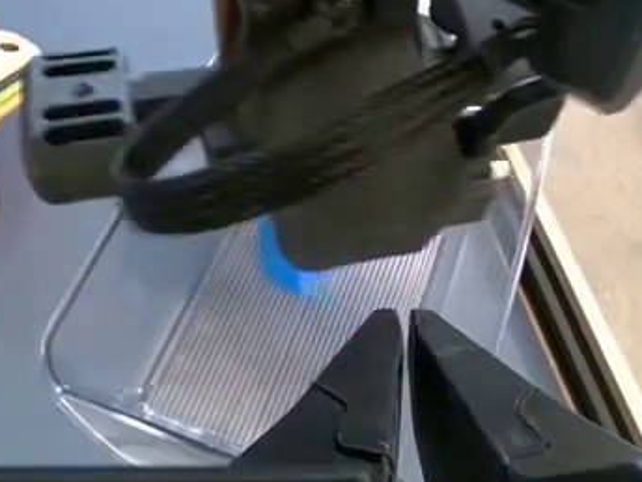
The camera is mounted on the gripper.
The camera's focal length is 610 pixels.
- nearer of pixel [310, 425] and pixel [27, 354]: pixel [310, 425]
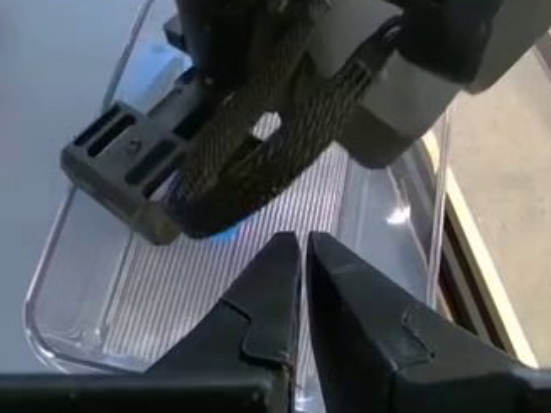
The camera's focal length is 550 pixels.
- nearer of pixel [184, 349] and pixel [528, 64]: pixel [184, 349]
